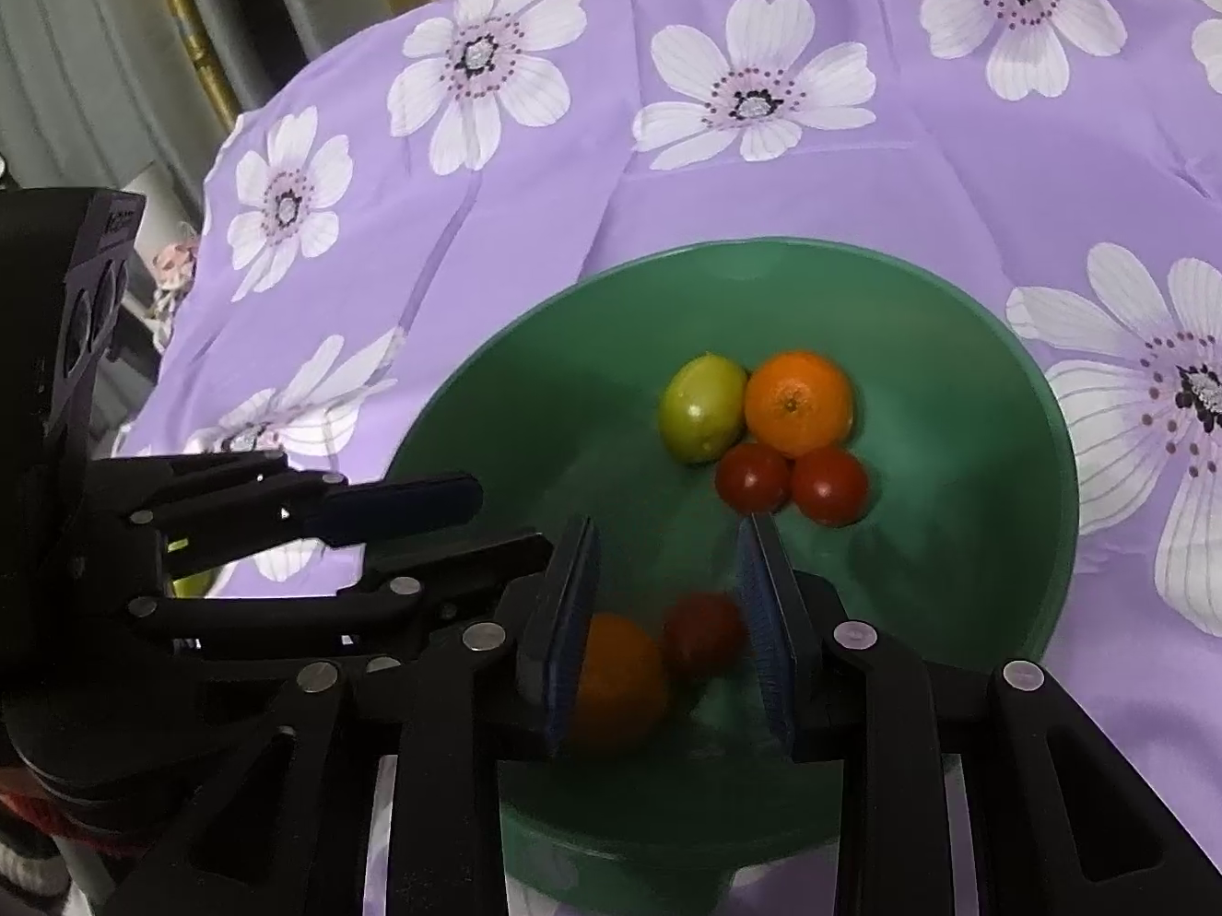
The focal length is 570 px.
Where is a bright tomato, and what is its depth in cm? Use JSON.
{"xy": [827, 481], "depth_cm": 19.1}
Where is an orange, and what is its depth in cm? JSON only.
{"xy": [796, 402], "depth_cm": 20.6}
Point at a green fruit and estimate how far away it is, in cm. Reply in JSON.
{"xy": [699, 418], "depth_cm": 22.5}
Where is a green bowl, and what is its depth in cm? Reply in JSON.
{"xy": [960, 556], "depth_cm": 16.6}
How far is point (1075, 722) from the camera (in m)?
0.051
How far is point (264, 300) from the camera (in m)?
0.529
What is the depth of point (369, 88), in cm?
53.7
